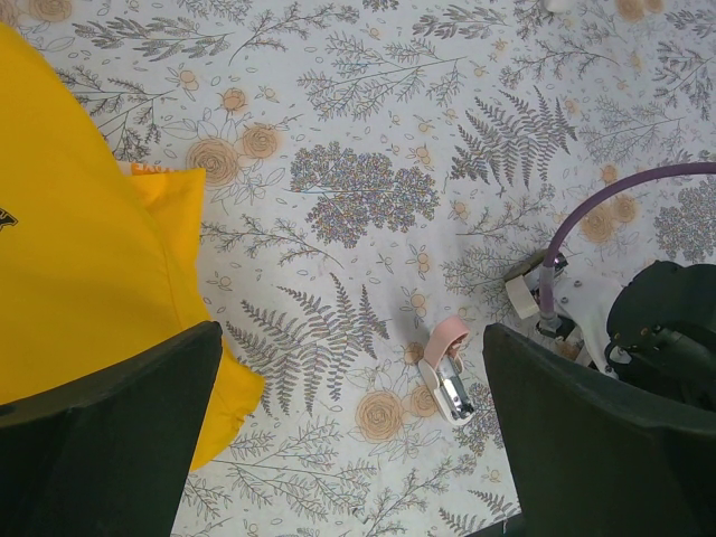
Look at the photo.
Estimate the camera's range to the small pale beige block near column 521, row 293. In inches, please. Approximately 14.4 in
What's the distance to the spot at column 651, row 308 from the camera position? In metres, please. Approximately 0.233 m
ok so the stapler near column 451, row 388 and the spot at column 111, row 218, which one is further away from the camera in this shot The stapler near column 451, row 388
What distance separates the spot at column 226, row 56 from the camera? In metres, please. Approximately 0.349 m
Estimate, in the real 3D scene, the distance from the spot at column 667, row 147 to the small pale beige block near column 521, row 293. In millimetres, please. Approximately 281 mm
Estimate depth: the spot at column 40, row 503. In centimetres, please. Approximately 6.6 cm
